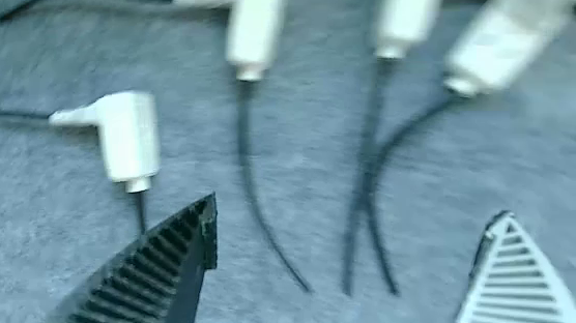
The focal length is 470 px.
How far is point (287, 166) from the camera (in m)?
0.270
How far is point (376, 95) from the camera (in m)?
0.260
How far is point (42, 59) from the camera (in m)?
0.303
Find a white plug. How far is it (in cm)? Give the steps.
Position in the image: (123, 117)
Endpoints: (100, 99), (111, 179)
Size in pixels = sqrt((111 - 100)^2 + (179 - 99)^2) = 81 px
True size ≈ 4.6 cm
Distance from the camera = focal length * true size / size in pixels = 470 * 4.6 / 81 = 26.7 cm
